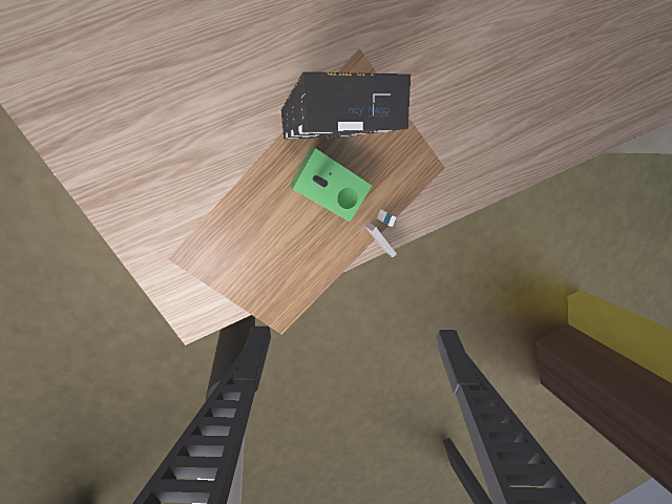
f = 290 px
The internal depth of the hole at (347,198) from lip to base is 23 millimetres.
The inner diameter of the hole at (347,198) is 35 millimetres.
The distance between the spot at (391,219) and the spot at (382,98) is 270 millimetres.
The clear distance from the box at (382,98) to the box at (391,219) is 149 millimetres.
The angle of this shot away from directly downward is 24 deg.
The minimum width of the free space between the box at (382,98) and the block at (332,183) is 15 millimetres.
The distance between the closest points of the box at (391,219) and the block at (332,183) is 59 millimetres.
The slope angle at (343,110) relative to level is 0 deg.
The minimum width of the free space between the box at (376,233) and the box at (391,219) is 17 millimetres.
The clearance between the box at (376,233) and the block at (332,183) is 47 millimetres.
